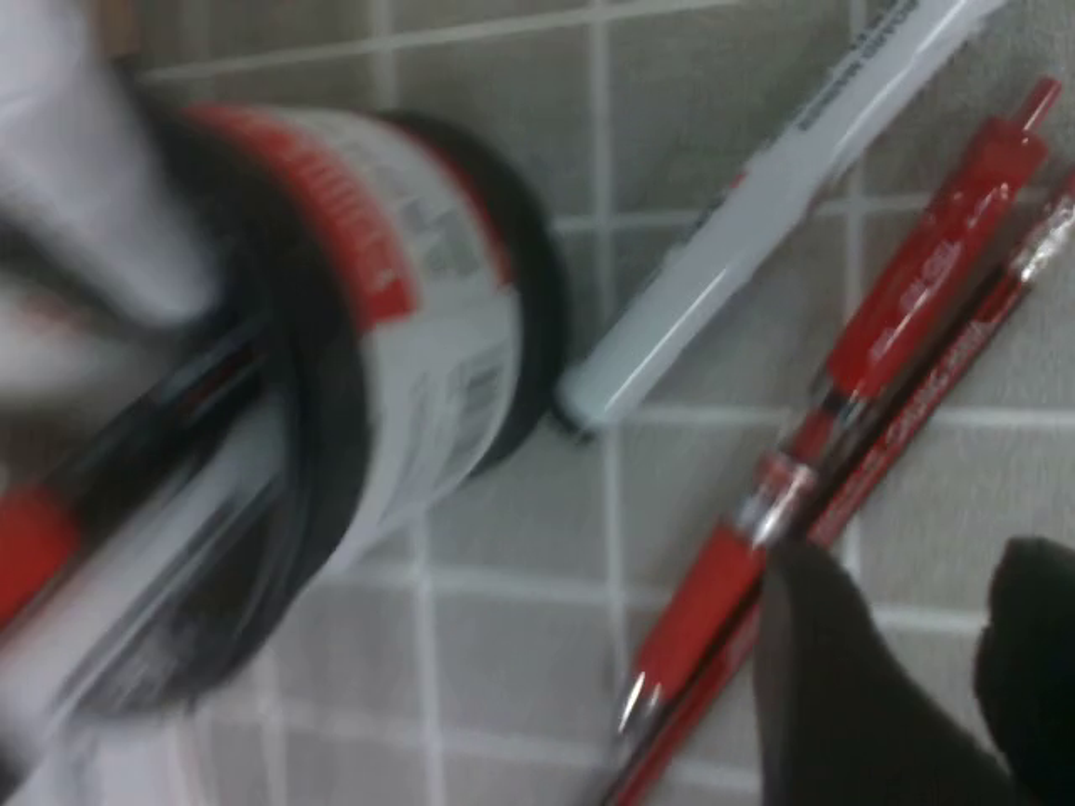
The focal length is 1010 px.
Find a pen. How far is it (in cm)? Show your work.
Pixel: (912, 41)
Edge pixels: (742, 171), (797, 221)
Apparent size = sqrt((797 - 742)**2 + (221 - 171)**2) = 74 px
Actual size ~ 1.3 cm
Depth = focal length * actual size / apparent size = 1010 * 1.3 / 74 = 17.7 cm
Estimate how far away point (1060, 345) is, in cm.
18.5
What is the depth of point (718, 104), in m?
0.200
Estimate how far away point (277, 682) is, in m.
0.274
